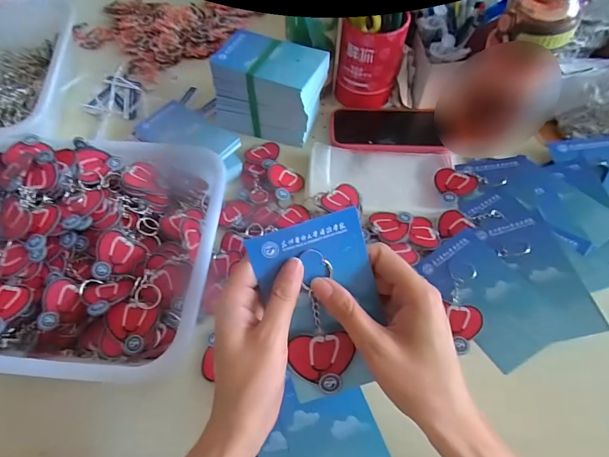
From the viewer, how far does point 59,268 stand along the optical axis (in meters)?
0.364

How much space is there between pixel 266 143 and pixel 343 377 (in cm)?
35.8

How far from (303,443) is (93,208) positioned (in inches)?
12.40

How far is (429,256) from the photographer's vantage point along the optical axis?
0.439 meters

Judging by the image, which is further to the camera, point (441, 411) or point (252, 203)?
point (252, 203)

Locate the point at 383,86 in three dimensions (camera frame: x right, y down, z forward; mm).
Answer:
(113, -208, 549)

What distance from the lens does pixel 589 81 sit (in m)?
0.505

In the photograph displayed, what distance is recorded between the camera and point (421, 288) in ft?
0.785

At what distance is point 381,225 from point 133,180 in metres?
0.299

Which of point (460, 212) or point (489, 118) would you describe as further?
point (489, 118)

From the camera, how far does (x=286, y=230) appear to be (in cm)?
25.0

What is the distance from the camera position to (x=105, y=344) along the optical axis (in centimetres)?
33.8

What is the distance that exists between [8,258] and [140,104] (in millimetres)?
328

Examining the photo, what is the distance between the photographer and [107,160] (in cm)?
41.8

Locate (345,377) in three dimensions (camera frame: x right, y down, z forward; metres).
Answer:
(0.030, 0.112, 0.278)

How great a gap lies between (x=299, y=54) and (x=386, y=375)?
0.406m

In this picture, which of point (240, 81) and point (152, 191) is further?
point (240, 81)

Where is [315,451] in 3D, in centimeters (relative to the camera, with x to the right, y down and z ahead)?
(0.8, 19.4, 31.9)

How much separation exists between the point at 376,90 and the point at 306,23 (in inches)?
5.50

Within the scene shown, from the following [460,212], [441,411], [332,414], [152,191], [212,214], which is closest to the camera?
[441,411]

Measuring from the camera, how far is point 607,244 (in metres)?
0.432

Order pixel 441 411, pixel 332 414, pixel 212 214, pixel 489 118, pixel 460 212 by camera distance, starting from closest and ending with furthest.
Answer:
pixel 441 411, pixel 332 414, pixel 212 214, pixel 460 212, pixel 489 118

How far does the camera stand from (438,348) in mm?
230
